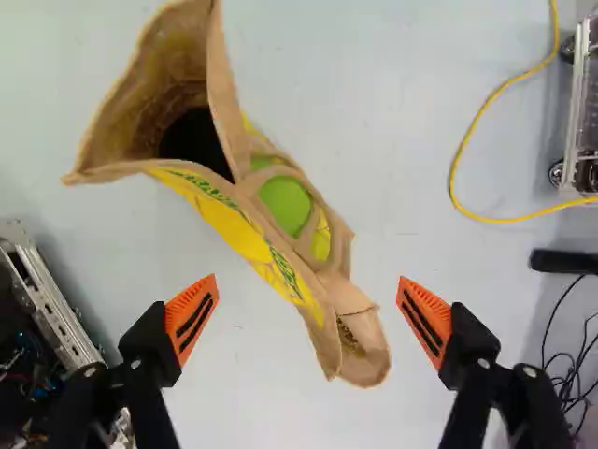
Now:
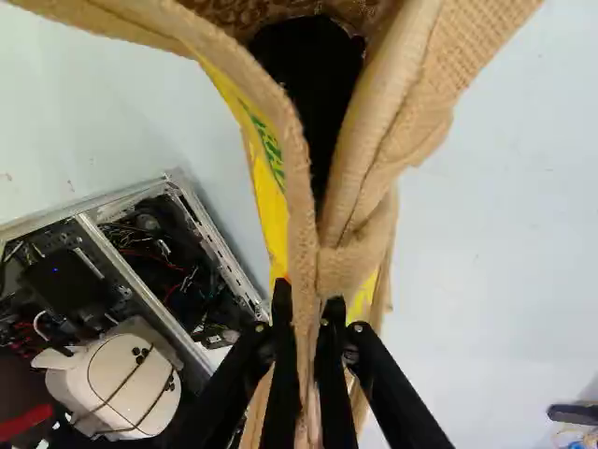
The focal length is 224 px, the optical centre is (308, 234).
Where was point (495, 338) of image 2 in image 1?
[402, 403]
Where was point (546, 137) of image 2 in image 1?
[408, 210]
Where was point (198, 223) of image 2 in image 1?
[33, 288]
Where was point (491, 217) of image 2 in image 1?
[377, 278]
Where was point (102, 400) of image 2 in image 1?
out of view
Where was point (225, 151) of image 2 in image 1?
[91, 201]
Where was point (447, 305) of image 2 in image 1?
hidden
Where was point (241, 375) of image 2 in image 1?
on the gripper
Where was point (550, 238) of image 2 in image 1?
hidden
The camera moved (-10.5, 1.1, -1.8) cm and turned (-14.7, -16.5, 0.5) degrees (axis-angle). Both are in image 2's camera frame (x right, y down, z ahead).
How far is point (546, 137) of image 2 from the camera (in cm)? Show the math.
Same point in image 1: (408, 210)
Lens distortion: too large to triangulate
Estimated depth ≈ 46.8 cm
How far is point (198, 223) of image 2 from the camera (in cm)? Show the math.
Same point in image 1: (33, 288)
Lens distortion: too large to triangulate
Estimated depth ≈ 56.2 cm
